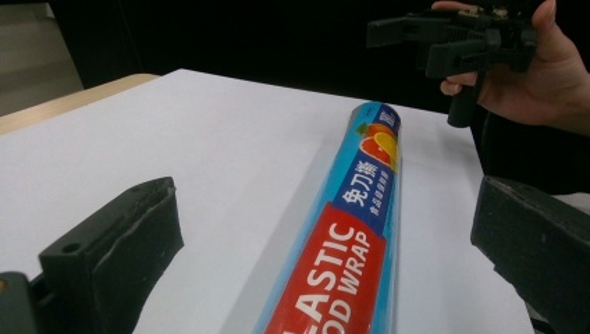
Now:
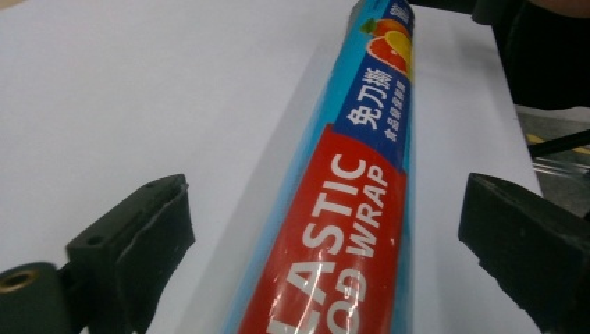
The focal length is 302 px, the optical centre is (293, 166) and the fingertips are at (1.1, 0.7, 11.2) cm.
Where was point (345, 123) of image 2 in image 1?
[341, 201]
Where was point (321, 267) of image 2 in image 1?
[319, 298]
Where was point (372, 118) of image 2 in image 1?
[360, 198]
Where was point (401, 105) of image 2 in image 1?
[384, 188]
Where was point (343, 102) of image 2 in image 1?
[340, 185]
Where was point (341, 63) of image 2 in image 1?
[340, 155]
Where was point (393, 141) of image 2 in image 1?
[376, 215]
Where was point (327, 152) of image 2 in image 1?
[327, 221]
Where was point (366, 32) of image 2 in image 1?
[360, 133]
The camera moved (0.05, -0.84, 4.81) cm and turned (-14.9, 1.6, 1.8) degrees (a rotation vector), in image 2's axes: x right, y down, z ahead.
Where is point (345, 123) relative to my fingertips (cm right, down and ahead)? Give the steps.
Match in image 1: (341, 201)
Lens distortion: small
Corrected for the turn = (341, 201) rotated by (14.9, -1.6, -1.8) degrees = (332, 121)
Disparity in x = 332 − 345 = -13 px
Pixels from centre = 332 − 293 = 39 px
Depth = (focal length × move right − pixels from centre × move ahead) ÷ disparity = (302 × 0.05 − 39 × 4.81) ÷ (-13) = (15.1 − 187.59) ÷ (-13) = -172.49 ÷ (-13) = 13.3 cm
Right of the camera = (x − centre x) × depth ÷ focal length = (345 − 293) × 13.3 ÷ 302 = 2.3 cm
Down from the camera = (y − centre y) × depth ÷ focal length = (123 − 166) × 13.3 ÷ 302 = -1.9 cm
From the fingertips = (right, down, depth) − fingertips = (2.3, -1.9, 13.3) − (1.1, 0.7, 11.2) = (1.2, -2.6, 2.1) cm
Between the fingers? no
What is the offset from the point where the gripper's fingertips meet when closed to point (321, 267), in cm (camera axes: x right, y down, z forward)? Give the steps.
Match in image 1: (319, 298)
Lens distortion: small
Corrected for the turn = (319, 298) rotated by (14.9, -1.6, -1.8) degrees = (312, 211)
Disparity in y = 211 − 267 = -56 px
Pixels from centre = 211 − 166 = 45 px
Depth = (focal length × move down − pixels from centre × move ahead) ÷ disparity = (302 × (-0.84) − 45 × 4.81) ÷ (-56) = (-253.68 − 216.45) ÷ (-56) = -470.13 ÷ (-56) = 8.4 cm
Right of the camera = (x − centre x) × depth ÷ focal length = (321 − 293) × 8.4 ÷ 302 = 0.8 cm
Down from the camera = (y − centre y) × depth ÷ focal length = (267 − 166) × 8.4 ÷ 302 = 2.8 cm
From the fingertips = (right, down, depth) − fingertips = (0.8, 2.8, 8.4) − (1.1, 0.7, 11.2) = (-0.3, 2.1, -2.8) cm
Between the fingers? maybe
